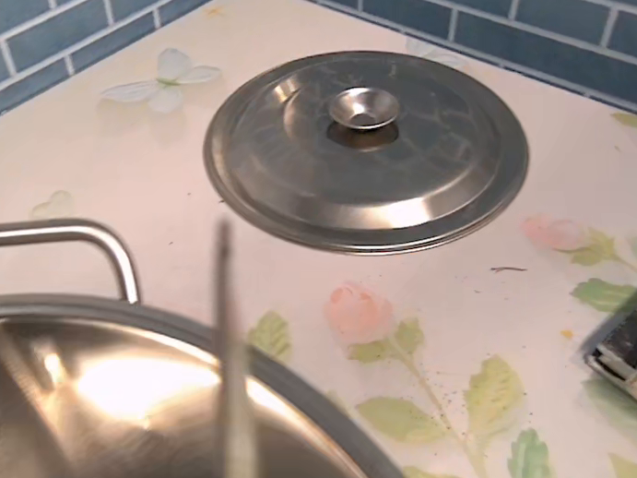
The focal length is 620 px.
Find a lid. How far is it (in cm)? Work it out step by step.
Position in the image: (365, 151)
Edges: (205, 151), (526, 151)
Span in pixels = 526 − 205 = 321 px
Physical span ≈ 25.5 cm
Distance from the camera = focal length × physical span / span in pixels = 620 × 25.5 / 321 = 49.3 cm
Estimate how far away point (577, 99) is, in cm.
53.3
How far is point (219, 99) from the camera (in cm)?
57.1
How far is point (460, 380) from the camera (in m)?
0.36
